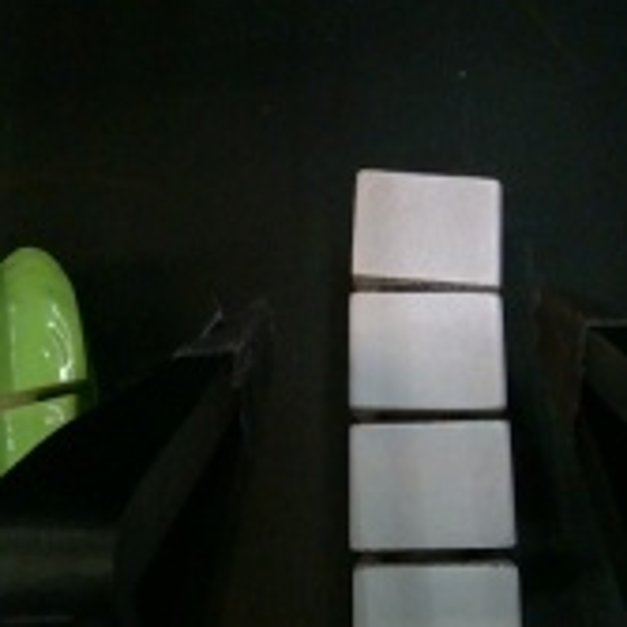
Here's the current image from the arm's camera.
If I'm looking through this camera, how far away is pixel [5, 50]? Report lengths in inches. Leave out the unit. 7.8
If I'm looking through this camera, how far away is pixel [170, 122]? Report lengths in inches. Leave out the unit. 7.3
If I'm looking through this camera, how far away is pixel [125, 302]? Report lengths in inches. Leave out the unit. 6.9
